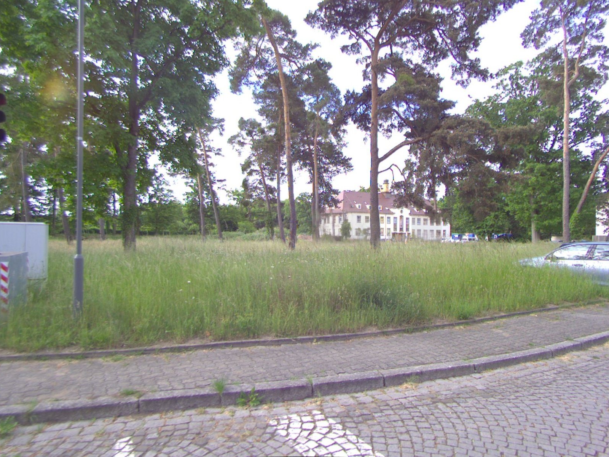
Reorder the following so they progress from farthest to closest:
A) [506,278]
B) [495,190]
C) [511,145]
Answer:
[495,190]
[511,145]
[506,278]

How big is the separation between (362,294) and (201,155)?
52.7 metres

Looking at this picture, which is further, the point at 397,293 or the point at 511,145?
the point at 511,145

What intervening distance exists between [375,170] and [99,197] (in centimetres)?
1336

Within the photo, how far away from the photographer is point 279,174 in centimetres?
5620

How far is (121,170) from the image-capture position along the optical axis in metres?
17.4

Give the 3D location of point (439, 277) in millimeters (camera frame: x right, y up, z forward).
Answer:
(2662, -930, 7403)

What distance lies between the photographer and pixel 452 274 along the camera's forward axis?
770 cm

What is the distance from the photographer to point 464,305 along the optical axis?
655 centimetres

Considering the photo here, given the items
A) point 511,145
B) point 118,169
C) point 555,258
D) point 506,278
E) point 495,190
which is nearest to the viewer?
point 506,278

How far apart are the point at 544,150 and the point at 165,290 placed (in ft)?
218

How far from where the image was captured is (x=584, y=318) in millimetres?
6769

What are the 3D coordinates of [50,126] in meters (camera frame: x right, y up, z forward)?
(-11.18, 4.32, 16.48)

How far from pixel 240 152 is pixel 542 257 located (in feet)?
174

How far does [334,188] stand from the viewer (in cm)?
5858

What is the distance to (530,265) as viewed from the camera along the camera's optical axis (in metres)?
8.71

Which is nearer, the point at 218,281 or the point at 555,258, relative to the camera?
the point at 218,281

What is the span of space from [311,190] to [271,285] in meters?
47.2

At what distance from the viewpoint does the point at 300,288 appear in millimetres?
6201

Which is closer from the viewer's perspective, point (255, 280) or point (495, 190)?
point (255, 280)

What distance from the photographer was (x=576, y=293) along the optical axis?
8355mm

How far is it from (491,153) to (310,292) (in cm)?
1108

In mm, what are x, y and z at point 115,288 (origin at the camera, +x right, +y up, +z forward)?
(-2845, -868, 5607)
